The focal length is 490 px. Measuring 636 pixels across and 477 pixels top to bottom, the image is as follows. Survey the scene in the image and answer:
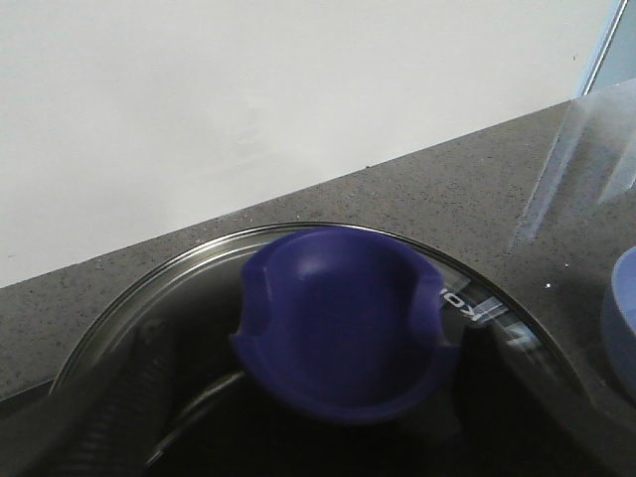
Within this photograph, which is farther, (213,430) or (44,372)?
(44,372)

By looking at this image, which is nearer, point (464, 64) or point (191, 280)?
point (191, 280)

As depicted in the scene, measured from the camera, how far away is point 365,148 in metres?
0.500

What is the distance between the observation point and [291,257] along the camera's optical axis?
13.8cm

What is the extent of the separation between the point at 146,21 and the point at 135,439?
289 millimetres

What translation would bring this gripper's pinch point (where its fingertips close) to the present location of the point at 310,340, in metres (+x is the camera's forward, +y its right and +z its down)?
(0.006, -0.002, -0.003)

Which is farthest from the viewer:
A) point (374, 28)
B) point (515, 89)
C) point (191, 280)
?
point (515, 89)

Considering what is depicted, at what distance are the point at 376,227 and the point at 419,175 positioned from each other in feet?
0.332

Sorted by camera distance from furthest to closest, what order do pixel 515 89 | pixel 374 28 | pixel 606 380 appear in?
pixel 515 89 → pixel 374 28 → pixel 606 380

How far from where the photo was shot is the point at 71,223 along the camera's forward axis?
0.364 meters

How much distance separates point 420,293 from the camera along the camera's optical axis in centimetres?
13.0

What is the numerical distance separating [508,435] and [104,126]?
1.056ft

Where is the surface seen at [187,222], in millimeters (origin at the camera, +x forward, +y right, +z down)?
(422, -113, 3)

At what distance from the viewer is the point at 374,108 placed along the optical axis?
47.4cm

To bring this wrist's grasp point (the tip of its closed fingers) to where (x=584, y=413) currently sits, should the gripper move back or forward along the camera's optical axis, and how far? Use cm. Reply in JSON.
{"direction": "back", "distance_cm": 3.8}

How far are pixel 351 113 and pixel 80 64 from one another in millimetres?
235

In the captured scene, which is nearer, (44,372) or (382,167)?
(44,372)

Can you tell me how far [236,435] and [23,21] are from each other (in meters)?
0.257

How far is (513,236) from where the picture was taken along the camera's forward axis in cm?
44.7

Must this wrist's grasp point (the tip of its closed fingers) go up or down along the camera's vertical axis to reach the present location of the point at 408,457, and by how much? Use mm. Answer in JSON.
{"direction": "down", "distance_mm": 35}

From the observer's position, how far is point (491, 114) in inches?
23.32

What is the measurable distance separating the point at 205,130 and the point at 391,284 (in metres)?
0.283

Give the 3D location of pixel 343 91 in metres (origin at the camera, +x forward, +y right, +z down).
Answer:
(0.439, 0.022, -0.114)

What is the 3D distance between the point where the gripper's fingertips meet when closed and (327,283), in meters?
0.025

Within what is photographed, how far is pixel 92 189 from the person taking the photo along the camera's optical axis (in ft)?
1.172

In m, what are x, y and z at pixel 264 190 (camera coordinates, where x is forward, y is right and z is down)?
(0.452, -0.050, -0.026)

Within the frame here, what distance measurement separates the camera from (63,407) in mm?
75
